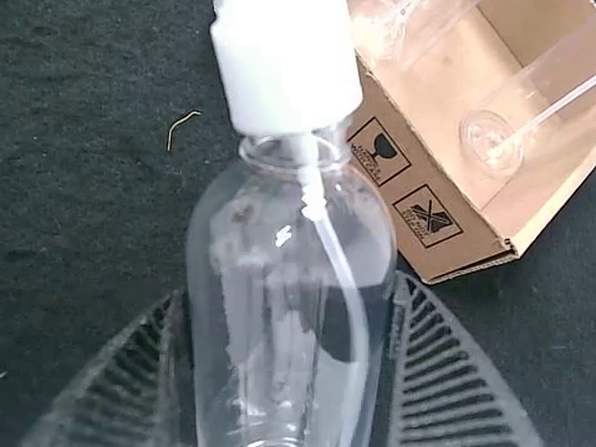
depth reading for point (188, 311) (centimetres) = 12.2
viewer distance to point (59, 218) (centimetres) = 18.8
point (572, 427) depth (from camera) (centimetres) = 25.0
point (188, 311) ↔ point (59, 218) distance (centimetres) = 8.9
point (240, 275) camera range (centimetres) = 10.8
distance point (240, 275) to point (40, 194) (centimetres) = 11.1
depth to point (499, 331) (centimetres) = 25.1
